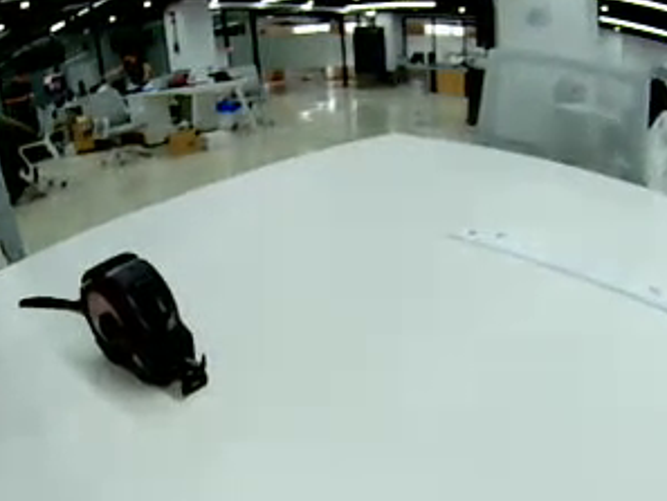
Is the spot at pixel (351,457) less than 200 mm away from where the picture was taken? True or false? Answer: False.
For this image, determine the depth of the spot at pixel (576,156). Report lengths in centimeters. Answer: About 104.0 cm.
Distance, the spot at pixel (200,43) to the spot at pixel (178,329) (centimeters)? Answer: About 625.8 cm.
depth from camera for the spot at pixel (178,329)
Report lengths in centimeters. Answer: About 32.2 cm.
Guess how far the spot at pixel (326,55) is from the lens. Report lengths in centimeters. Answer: About 603.6 cm.
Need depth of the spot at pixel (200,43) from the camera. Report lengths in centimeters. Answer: About 569.2 cm.
